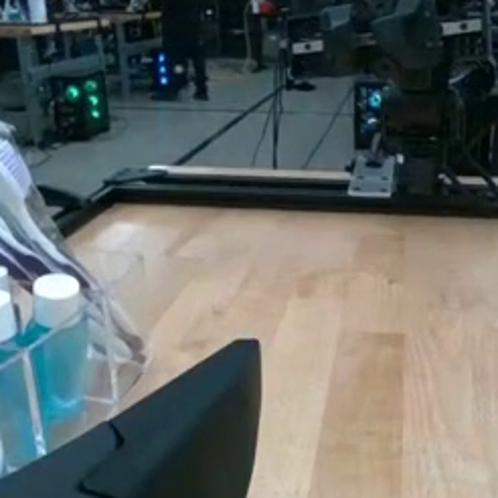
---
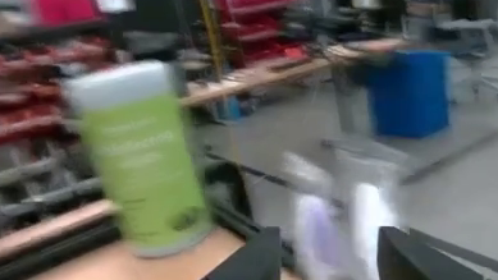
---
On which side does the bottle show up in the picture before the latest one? Left
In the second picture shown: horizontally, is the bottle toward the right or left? Left
